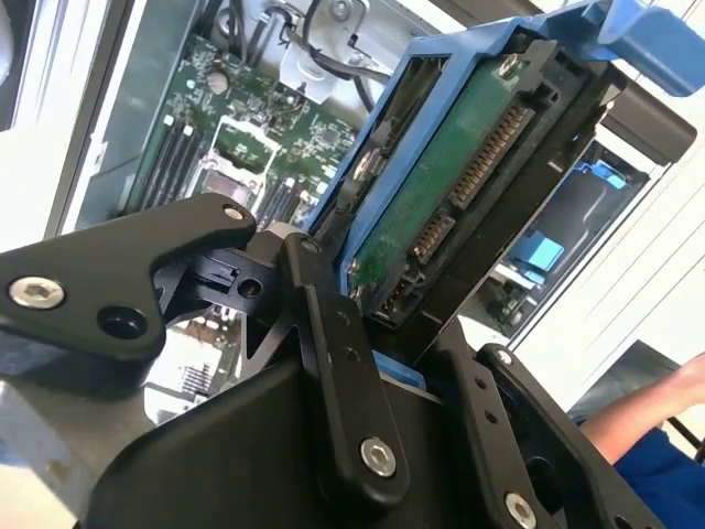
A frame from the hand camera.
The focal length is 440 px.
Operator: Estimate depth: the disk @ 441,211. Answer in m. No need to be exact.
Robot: 0.11 m
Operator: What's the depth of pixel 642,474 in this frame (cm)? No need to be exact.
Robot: 91 cm
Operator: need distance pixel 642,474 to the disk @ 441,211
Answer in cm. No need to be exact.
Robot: 111 cm
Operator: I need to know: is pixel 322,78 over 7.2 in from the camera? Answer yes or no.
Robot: yes
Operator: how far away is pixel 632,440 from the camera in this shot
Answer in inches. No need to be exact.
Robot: 35 in
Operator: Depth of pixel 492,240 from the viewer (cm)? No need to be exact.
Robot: 10 cm
